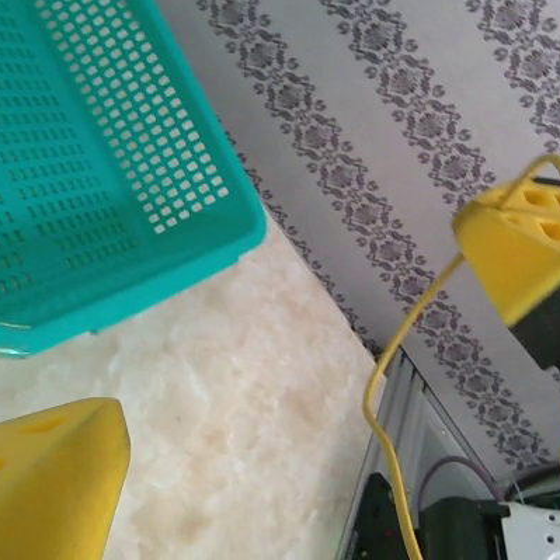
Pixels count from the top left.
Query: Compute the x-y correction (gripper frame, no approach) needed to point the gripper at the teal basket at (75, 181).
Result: Left 22.0 centimeters, down 9.0 centimeters.
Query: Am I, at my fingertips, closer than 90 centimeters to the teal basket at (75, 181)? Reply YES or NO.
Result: YES.
